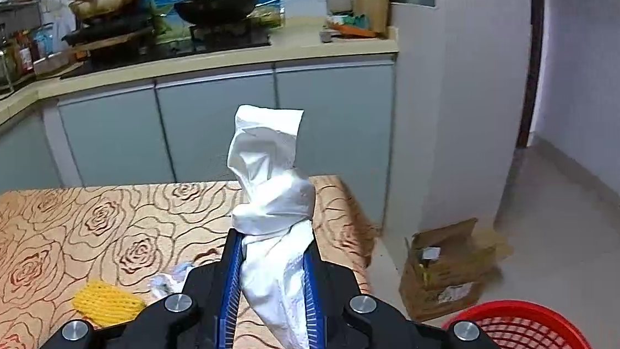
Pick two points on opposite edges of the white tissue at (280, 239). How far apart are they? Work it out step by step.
Physical size ≈ 2.3 cm
Edge pixels: (243, 243), (312, 237)
Size in pixels = sqrt((312 - 243)^2 + (243 - 237)^2) = 69 px
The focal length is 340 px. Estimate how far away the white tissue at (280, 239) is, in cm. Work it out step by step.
Depth = focal length * physical size / size in pixels = 340 * 2.3 / 69 = 11.3 cm
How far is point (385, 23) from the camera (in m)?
0.96
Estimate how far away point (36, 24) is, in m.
1.24
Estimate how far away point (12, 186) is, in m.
0.78
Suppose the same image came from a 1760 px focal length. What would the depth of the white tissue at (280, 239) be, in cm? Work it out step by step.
Depth = focal length * physical size / size in pixels = 1760 * 2.3 / 69 = 58.7 cm
